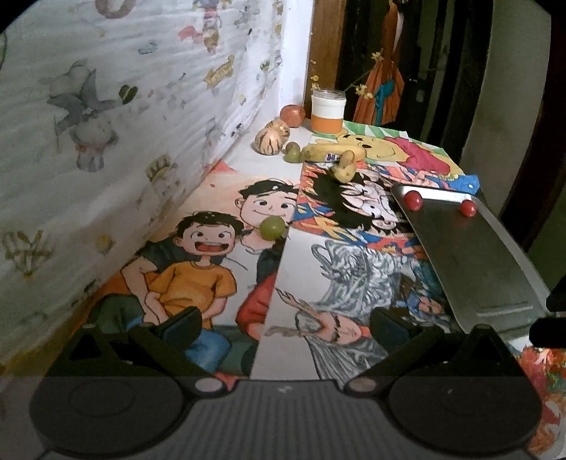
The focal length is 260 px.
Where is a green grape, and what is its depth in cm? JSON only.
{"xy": [272, 228], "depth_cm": 27.9}
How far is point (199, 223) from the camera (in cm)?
29.2
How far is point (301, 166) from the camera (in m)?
0.445
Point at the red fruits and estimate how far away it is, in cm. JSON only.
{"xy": [413, 200], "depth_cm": 35.8}
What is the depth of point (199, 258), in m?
0.252
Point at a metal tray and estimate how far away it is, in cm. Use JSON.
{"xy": [470, 255], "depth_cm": 29.5}
